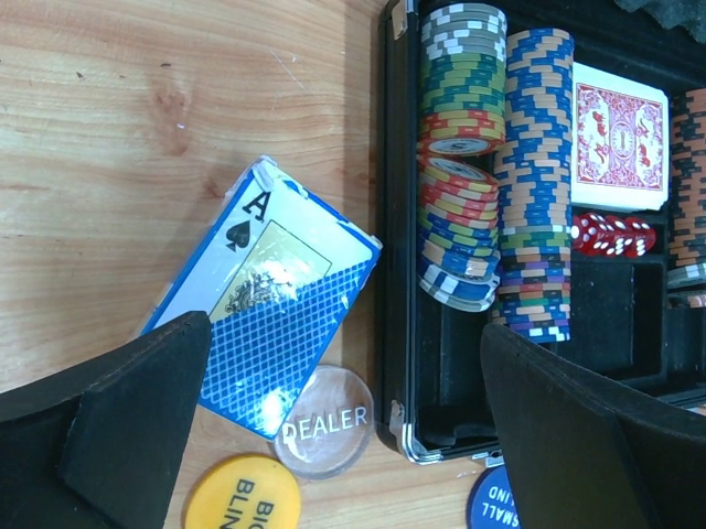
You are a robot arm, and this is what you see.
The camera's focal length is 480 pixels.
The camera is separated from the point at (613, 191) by 264 millimetres.
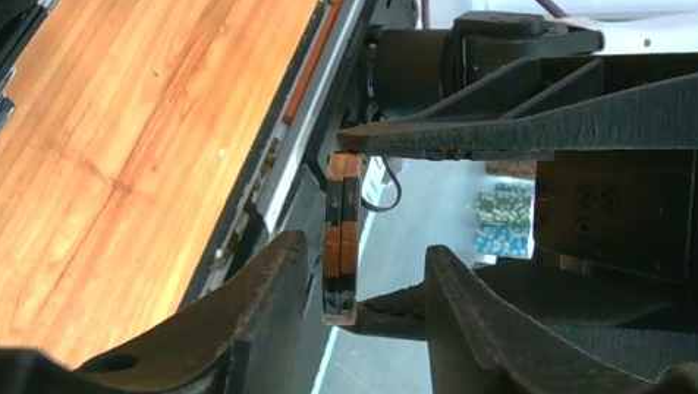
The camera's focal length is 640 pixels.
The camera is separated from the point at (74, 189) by 235 millimetres.
